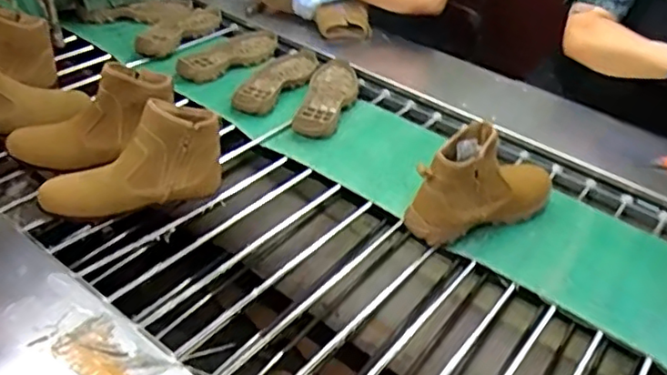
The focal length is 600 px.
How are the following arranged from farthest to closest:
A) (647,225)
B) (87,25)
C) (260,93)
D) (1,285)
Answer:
(87,25), (260,93), (647,225), (1,285)

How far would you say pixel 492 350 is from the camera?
1230 millimetres

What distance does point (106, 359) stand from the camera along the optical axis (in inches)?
29.13

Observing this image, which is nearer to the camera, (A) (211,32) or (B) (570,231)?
(B) (570,231)

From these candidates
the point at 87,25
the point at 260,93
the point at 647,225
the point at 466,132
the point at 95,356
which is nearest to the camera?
the point at 95,356

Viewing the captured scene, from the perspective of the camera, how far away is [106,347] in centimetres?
75.1

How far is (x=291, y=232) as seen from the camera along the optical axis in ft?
4.67

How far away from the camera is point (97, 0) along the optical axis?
147.7 centimetres

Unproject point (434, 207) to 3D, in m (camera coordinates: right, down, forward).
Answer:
(0.166, 0.031, 0.993)

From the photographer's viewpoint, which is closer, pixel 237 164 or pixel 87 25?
pixel 237 164

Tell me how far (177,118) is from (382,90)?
0.58 m

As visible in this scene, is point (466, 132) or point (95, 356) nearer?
point (95, 356)

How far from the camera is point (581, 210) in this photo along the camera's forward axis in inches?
44.23

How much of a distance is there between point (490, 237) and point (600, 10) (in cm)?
63.8

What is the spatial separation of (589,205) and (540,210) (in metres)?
0.12

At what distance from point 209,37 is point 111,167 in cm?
62.4

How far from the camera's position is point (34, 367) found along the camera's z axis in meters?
0.73

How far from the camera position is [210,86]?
4.337 ft

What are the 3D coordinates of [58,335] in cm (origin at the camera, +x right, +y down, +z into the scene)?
(-34.2, 18.3, 76.1)

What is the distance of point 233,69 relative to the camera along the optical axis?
1.38 meters

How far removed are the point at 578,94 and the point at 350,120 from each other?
595 mm

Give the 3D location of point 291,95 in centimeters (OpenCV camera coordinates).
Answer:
(-9.1, -20.2, 130.9)

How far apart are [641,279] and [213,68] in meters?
0.96
